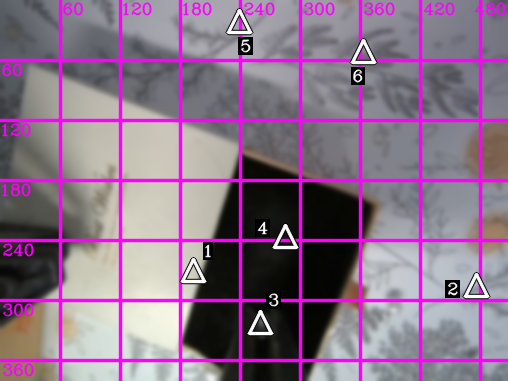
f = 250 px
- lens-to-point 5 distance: 12.4 centimeters
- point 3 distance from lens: 8.9 centimeters
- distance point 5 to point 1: 11.4 centimeters
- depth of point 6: 12.0 centimeters
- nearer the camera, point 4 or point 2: point 4
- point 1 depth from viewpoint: 10.9 centimeters
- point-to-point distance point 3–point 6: 12.3 centimeters
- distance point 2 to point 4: 11.3 centimeters
